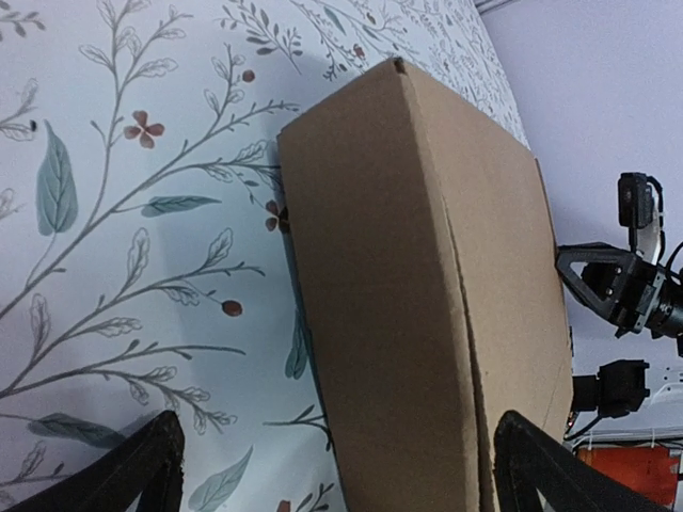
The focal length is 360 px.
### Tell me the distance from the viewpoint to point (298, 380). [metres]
0.14m

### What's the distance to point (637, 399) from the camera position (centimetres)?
39cm

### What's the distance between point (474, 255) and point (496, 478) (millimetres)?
73mm

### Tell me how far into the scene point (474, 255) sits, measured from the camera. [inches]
5in

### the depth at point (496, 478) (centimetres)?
9cm

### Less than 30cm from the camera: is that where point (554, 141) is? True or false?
false

